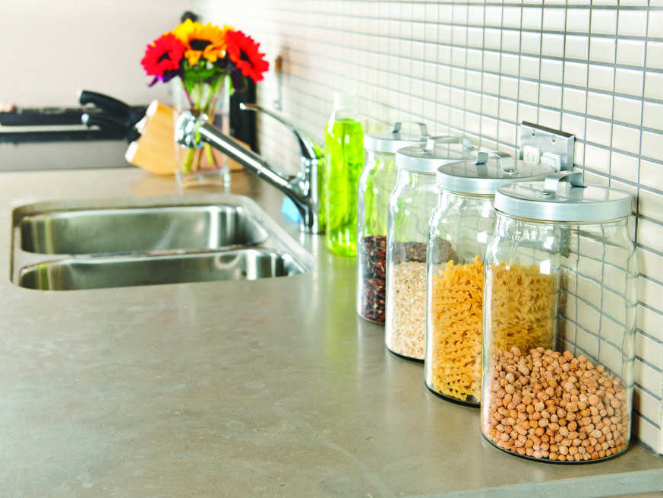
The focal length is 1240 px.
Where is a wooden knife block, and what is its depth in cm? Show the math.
Location: (158, 142)
Edge pixels: (137, 127), (236, 170)
Size in pixels = √((236 − 137)² + (170 − 127)²) = 108 px
True size ≈ 21.3 cm
Distance = focal length × true size / size in pixels = 1240 × 21.3 / 108 = 244.6 cm
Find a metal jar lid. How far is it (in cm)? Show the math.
Location: (563, 199)
Edge pixels: (497, 198), (630, 202)
Size in pixels = √((630 − 497)² + (202 − 198)²) = 133 px
True size ≈ 12.1 cm
Distance = focal length × true size / size in pixels = 1240 × 12.1 / 133 = 112.8 cm
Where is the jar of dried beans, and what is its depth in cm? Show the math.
Location: (560, 321)
Edge pixels: (557, 459), (562, 172)
Size in pixels = √((562 − 557)² + (459 − 172)²) = 287 px
True size ≈ 26.7 cm
Distance = focal length × true size / size in pixels = 1240 × 26.7 / 287 = 115.4 cm
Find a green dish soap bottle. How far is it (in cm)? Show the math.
Location: (342, 174)
Edge pixels: (340, 255), (343, 92)
Size in pixels = √((343 − 340)² + (255 − 92)²) = 163 px
True size ≈ 23.5 cm
Distance = focal length × true size / size in pixels = 1240 × 23.5 / 163 = 178.8 cm
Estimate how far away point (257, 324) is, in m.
1.480
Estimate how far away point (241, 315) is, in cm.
150.9
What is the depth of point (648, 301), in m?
1.164
